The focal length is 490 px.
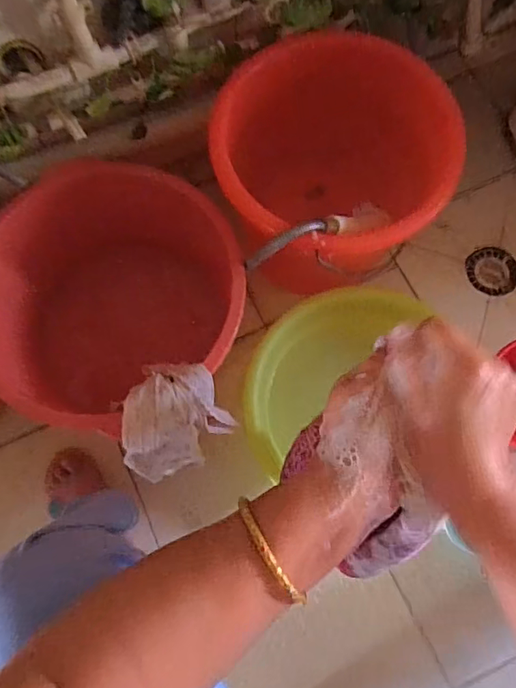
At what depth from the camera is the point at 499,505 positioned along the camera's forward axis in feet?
0.920

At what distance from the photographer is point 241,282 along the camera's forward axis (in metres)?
0.641

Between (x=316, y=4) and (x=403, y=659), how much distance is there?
905 mm

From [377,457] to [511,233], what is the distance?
764mm

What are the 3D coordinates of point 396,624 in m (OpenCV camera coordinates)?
(0.200, 0.404, 0.710)

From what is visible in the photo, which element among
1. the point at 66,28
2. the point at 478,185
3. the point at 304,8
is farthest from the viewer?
the point at 478,185

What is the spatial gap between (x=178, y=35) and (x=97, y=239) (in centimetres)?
37.3

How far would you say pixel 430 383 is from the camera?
284mm

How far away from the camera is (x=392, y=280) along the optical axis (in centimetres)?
87.5

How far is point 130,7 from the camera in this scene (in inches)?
22.56

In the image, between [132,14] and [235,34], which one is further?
[235,34]

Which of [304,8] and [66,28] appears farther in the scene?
[304,8]

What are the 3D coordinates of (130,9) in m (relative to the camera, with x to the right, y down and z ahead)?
(-0.149, -0.390, 0.574)

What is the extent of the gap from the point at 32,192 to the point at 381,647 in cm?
83.8

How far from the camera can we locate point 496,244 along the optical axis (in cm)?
88.6

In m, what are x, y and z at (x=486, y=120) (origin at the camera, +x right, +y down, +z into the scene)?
(0.421, -0.413, 0.908)

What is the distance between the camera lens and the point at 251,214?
608mm

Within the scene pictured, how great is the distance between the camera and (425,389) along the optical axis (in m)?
0.285

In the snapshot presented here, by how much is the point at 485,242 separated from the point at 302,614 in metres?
0.694

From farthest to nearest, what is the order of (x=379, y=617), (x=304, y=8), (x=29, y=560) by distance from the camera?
(x=379, y=617)
(x=304, y=8)
(x=29, y=560)

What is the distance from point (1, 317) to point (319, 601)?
0.612m

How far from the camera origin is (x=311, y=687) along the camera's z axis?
2.236 feet
